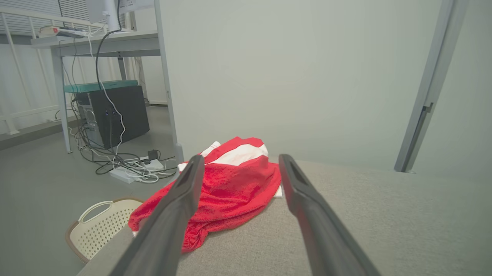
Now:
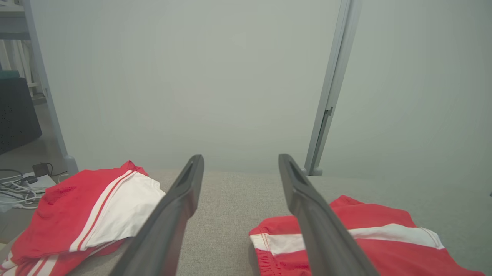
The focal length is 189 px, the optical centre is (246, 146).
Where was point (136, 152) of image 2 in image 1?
hidden
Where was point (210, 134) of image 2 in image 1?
[294, 129]
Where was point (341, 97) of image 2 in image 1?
[444, 91]
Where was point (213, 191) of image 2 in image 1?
[310, 173]
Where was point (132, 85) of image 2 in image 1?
[231, 86]
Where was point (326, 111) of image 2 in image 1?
[424, 107]
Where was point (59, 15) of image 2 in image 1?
[181, 33]
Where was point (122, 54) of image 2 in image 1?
[226, 61]
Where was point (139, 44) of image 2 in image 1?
[240, 52]
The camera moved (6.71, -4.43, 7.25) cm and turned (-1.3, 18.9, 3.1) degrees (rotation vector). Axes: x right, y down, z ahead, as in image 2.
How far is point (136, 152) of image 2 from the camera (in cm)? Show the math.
In image 1: hidden, so can't triangulate
Depth ~ 72.9 cm
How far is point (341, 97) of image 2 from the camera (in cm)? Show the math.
In image 1: (444, 91)
Lens distortion: too large to triangulate
Depth ~ 68.6 cm
